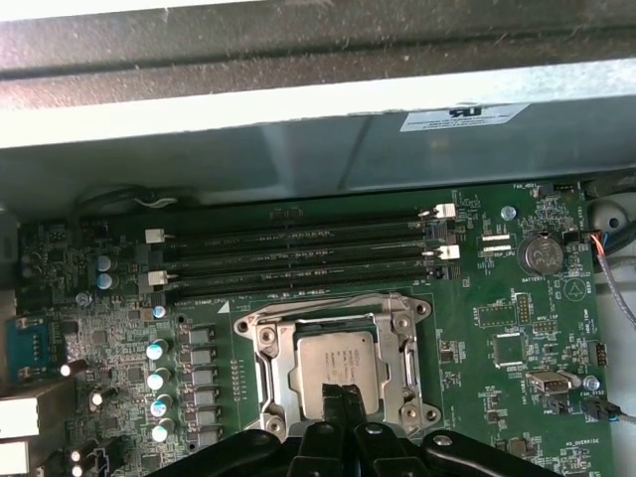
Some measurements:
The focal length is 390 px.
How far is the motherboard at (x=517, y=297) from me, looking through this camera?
~20.9 cm
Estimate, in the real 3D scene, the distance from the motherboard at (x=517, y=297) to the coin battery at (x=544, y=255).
~2.6 cm
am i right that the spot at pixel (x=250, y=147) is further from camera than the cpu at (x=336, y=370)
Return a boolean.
false
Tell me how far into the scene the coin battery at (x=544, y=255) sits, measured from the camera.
~20.4 cm
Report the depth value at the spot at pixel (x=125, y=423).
~20.2 cm
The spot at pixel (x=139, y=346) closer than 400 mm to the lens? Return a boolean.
true
